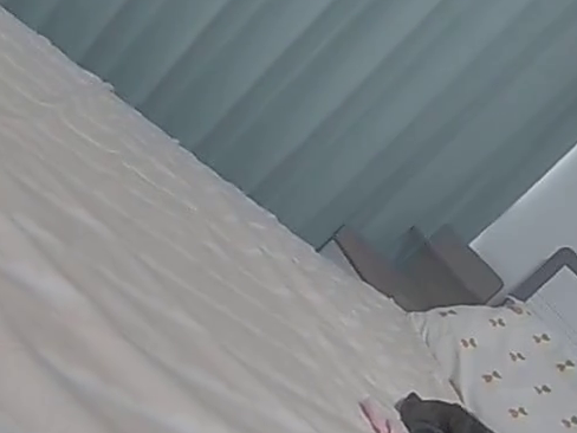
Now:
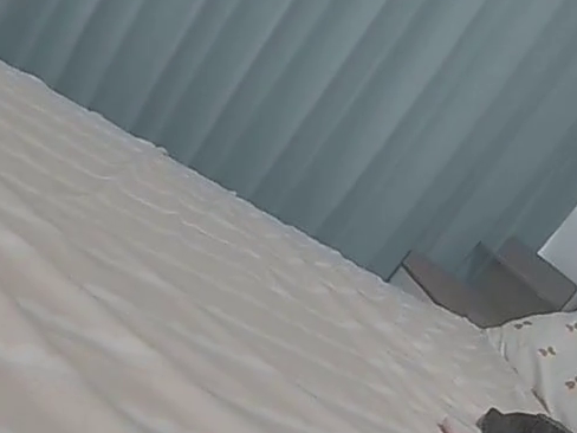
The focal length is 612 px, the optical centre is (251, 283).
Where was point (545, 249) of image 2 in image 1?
[477, 242]
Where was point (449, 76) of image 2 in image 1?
[410, 56]
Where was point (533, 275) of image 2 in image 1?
[462, 265]
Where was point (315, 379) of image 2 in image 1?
[242, 343]
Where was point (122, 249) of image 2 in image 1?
[56, 182]
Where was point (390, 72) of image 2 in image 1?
[351, 43]
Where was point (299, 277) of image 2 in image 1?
[234, 236]
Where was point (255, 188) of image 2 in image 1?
[198, 140]
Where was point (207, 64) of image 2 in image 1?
[167, 5]
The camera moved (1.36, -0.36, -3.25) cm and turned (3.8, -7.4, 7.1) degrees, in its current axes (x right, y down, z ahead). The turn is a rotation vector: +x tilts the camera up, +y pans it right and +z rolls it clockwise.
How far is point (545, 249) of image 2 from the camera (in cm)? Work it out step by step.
In image 1: (477, 242)
Lens distortion: too large to triangulate
Depth ≈ 184.4 cm
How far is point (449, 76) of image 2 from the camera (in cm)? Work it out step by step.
In image 1: (410, 56)
Lens distortion: too large to triangulate
Depth ≈ 150.9 cm
